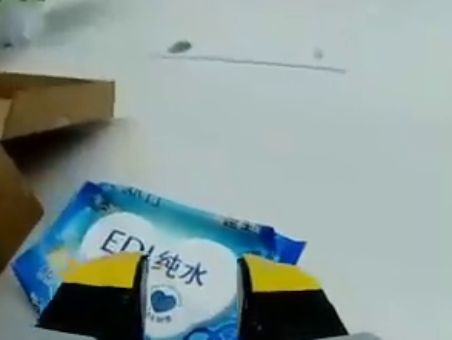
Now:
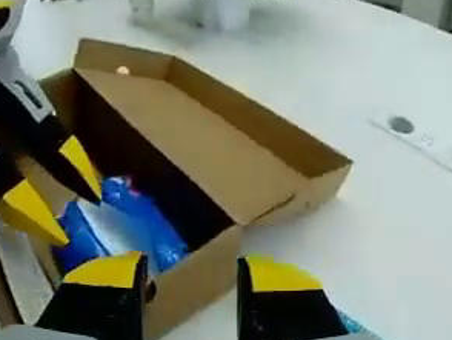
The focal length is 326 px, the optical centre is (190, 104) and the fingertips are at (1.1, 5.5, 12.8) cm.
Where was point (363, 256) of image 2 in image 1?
[149, 149]
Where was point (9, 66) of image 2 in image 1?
out of view
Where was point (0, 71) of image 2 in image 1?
out of view
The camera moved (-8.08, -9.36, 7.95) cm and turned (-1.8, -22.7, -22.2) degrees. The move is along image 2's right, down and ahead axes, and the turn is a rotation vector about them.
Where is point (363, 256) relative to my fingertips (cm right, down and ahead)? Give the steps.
In image 1: (149, 149)
Lens distortion: too large to triangulate
Depth by eye ≈ 23.7 cm
Right of the camera ≈ 15.4 cm
Down from the camera ≈ 13.4 cm
Offset = (right, down, depth) - fingertips = (15.4, 13.4, 23.7) - (1.1, 5.5, 12.8) = (14.3, 7.9, 10.9) cm
Between the fingers? no
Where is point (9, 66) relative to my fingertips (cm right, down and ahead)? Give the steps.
In image 1: out of view, so can't triangulate
Depth by eye ≈ 20.0 cm
Right of the camera ≈ -12.5 cm
Down from the camera ≈ -2.6 cm
Offset = (right, down, depth) - fingertips = (-12.5, -2.6, 20.0) - (1.1, 5.5, 12.8) = (-13.6, -8.1, 7.2) cm
Between the fingers? no
